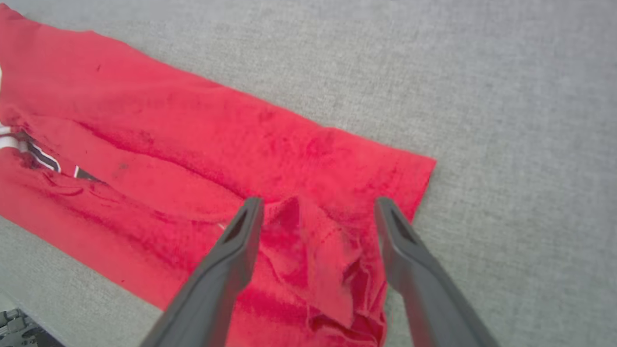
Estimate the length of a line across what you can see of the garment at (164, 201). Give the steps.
True size: about 13.3 cm
Endpoints: (131, 291), (210, 82)
Size in pixels = sqrt((210 - 131)^2 + (291 - 82)^2) = 223 px
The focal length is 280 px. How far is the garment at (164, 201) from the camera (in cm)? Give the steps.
Depth = focal length * true size / size in pixels = 280 * 13.3 / 223 = 16.7 cm
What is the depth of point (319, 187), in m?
0.150
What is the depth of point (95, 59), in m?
0.211
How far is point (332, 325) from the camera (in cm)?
13.4
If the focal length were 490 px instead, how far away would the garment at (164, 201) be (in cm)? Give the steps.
Depth = focal length * true size / size in pixels = 490 * 13.3 / 223 = 29.2 cm
